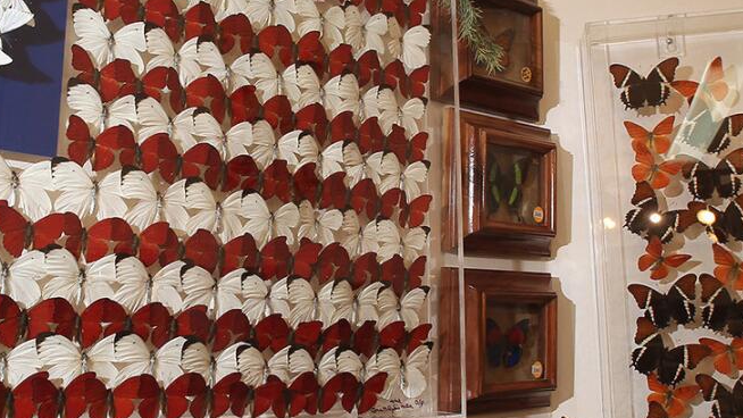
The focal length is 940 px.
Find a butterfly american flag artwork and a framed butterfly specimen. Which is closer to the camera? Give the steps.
Butterfly american flag artwork: at (95, 240), depth ≈ 88.9 cm
Framed butterfly specimen: at (502, 187), depth ≈ 122.3 cm
Compare the depths: 88.9 < 122.3
Closer to the camera: butterfly american flag artwork
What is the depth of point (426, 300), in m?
1.12
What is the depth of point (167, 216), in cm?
94.2
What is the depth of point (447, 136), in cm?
118.7
